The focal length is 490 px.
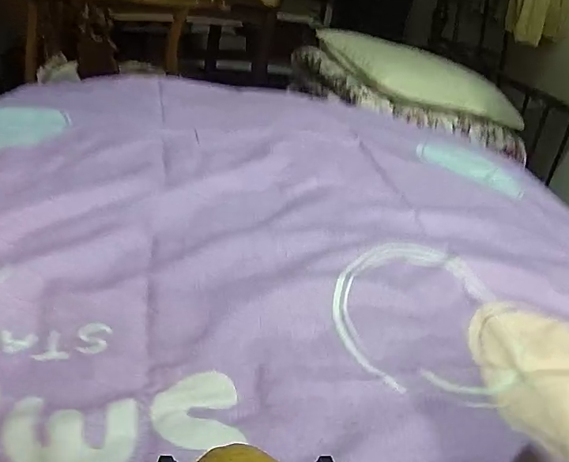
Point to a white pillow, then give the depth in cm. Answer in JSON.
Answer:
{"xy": [412, 69], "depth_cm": 143.9}

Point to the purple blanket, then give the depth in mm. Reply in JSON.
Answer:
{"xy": [165, 253], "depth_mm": 317}

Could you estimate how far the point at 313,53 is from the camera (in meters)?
1.513

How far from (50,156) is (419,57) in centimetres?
138.4

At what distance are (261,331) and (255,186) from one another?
0.624ft

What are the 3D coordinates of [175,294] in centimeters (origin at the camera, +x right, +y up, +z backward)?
(-6.4, -3.6, -28.2)

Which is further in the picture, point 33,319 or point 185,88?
point 185,88

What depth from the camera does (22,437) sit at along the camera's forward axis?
17.7cm

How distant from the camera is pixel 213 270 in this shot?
1.011 feet

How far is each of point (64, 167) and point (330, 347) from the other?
11.54 inches

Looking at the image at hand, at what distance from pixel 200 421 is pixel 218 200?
22.1cm

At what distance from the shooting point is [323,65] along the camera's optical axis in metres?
1.452

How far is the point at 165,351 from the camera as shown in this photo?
24.2cm

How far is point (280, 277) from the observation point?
0.317 metres

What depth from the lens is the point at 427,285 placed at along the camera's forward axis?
1.146 feet

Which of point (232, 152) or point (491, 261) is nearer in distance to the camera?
point (491, 261)

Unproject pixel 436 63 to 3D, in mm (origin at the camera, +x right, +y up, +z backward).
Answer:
(511, 589, -1540)

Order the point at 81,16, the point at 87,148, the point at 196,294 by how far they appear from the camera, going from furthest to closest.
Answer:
the point at 81,16 > the point at 87,148 > the point at 196,294

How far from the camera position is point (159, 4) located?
1028 millimetres
